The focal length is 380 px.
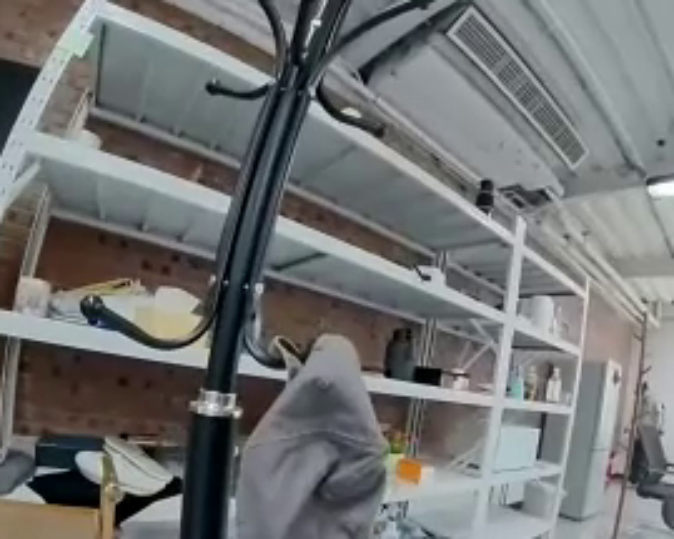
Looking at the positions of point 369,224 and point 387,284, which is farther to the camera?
point 369,224

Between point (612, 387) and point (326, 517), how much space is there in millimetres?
3501

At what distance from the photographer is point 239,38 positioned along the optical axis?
1.87 m

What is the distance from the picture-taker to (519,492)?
2.35 m

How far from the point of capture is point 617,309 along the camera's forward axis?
400.7 centimetres

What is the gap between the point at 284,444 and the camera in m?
0.26

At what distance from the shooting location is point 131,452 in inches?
38.00

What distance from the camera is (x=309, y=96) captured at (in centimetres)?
44.6

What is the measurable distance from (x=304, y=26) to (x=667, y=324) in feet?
19.91

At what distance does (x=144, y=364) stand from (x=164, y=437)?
0.30m

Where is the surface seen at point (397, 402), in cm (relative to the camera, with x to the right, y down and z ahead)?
(32.5, 74.5, 201.9)

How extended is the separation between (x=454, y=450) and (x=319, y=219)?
169.4 centimetres

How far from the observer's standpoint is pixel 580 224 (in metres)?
3.34

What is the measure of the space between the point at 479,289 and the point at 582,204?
4.805 ft

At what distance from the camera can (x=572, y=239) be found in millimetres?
3015

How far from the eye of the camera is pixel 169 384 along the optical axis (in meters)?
1.49

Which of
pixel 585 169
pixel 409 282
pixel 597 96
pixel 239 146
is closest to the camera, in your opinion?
pixel 409 282

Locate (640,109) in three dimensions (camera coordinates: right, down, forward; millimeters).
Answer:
(1755, -1093, 1844)

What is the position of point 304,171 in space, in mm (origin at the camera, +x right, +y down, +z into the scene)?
(-147, -431, 1723)

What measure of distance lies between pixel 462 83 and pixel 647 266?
3.29m

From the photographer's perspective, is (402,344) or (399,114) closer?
(402,344)

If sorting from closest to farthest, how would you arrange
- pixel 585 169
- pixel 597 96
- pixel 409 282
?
1. pixel 409 282
2. pixel 597 96
3. pixel 585 169

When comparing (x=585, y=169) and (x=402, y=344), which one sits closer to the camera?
(x=402, y=344)
